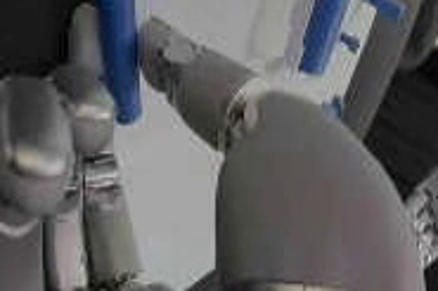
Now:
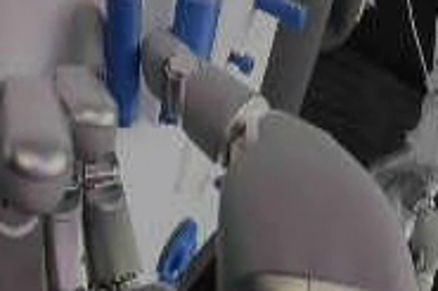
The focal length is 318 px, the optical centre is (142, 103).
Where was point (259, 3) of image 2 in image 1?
out of view
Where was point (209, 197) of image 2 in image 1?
hidden
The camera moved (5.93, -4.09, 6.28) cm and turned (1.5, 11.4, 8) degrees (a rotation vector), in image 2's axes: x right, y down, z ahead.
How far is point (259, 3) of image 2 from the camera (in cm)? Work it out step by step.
In image 1: out of view, so can't triangulate
Depth by eye ~ 23.4 cm
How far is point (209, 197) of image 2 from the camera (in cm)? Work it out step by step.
In image 1: hidden, so can't triangulate
Depth by eye ~ 36.1 cm
